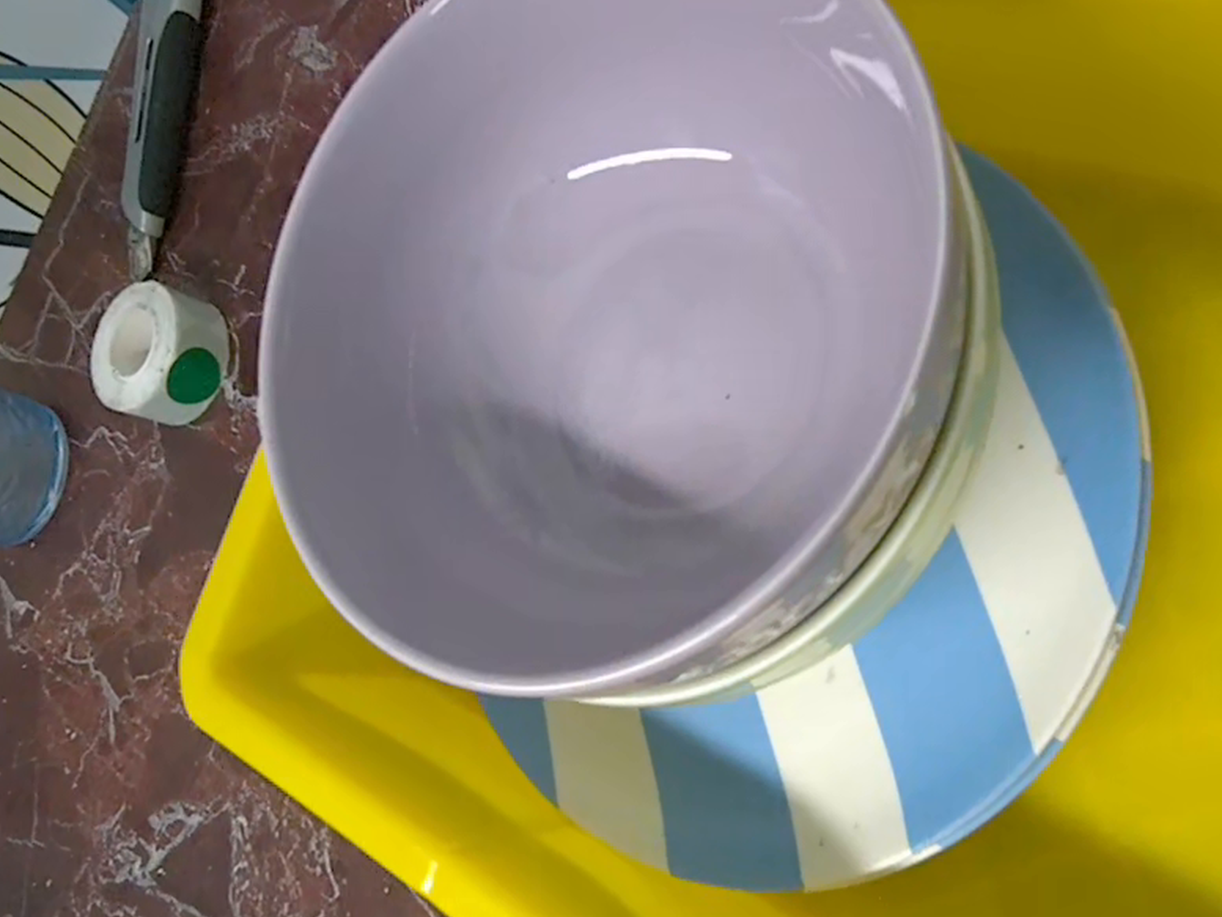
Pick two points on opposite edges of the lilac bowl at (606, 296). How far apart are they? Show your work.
True size: about 15.1 cm
Edge pixels: (267, 458), (971, 180)
Apparent size = sqrt((971 - 267)^2 + (458 - 180)^2) = 757 px
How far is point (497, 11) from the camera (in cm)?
24.6
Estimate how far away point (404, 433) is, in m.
0.246
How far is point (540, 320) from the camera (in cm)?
27.5
